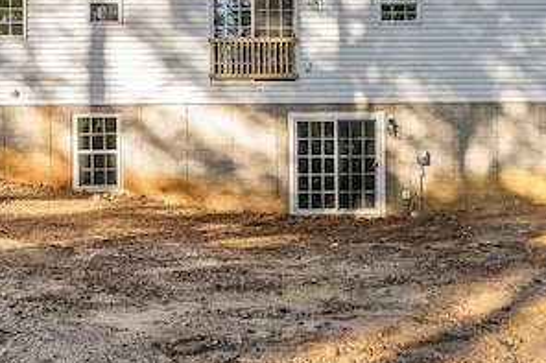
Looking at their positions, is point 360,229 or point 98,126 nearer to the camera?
point 360,229

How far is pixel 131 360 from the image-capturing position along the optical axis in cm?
395

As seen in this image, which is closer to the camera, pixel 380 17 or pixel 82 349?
pixel 82 349

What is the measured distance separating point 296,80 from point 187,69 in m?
2.12

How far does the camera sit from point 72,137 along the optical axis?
38.3 ft

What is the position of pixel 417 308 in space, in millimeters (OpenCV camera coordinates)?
(1280, 1116, 4945)

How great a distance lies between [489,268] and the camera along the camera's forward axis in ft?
20.8

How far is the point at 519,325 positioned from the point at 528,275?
166cm

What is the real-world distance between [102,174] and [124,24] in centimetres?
292

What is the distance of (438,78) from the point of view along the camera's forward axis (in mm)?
10977

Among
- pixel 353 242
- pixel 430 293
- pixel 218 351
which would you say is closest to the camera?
pixel 218 351

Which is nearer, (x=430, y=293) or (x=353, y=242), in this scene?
(x=430, y=293)

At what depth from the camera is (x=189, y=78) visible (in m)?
11.5

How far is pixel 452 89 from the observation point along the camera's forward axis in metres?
10.9

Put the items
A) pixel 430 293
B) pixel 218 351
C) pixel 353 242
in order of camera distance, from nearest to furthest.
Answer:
pixel 218 351 < pixel 430 293 < pixel 353 242

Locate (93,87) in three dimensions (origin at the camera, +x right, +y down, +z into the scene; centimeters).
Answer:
(-341, -182, 1159)

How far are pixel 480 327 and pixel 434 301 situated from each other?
74 cm

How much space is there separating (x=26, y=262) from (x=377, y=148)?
6672 mm

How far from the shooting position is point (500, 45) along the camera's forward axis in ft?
35.7

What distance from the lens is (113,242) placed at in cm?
804

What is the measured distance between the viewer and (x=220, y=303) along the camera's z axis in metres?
5.24

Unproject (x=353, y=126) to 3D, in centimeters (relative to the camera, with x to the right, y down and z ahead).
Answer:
(161, -109, 1121)

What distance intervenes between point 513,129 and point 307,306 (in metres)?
7.61
